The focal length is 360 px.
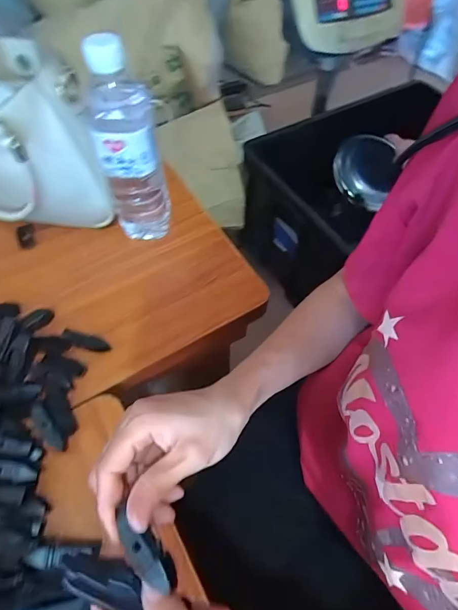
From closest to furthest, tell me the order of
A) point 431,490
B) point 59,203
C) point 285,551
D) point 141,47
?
point 431,490 < point 285,551 < point 59,203 < point 141,47

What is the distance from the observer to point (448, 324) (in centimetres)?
15.6

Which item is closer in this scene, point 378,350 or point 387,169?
point 378,350

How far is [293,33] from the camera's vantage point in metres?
0.758

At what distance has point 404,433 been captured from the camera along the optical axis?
0.602ft

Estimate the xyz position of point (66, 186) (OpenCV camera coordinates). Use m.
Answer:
(-0.188, -0.137, 0.412)

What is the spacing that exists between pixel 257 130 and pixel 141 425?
962mm

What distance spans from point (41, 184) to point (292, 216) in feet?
1.718

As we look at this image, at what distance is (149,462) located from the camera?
25.9 centimetres

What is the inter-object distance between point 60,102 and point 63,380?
0.277 meters

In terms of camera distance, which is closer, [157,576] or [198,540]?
[157,576]

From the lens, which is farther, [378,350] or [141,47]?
[141,47]

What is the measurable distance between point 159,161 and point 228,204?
56.9 cm

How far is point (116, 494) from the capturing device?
0.704ft

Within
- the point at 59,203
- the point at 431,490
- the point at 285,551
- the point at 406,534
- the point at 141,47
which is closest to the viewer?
the point at 431,490

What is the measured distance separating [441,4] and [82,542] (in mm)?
2159

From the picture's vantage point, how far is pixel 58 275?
0.434m

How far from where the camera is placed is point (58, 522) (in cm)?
30.0

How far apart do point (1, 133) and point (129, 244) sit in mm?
170

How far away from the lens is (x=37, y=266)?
17.32 inches

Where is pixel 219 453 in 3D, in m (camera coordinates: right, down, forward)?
(-0.006, 0.100, 0.238)

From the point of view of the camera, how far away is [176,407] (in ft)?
0.769

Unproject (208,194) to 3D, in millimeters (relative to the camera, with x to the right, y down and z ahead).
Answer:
(-61, -324, 1042)
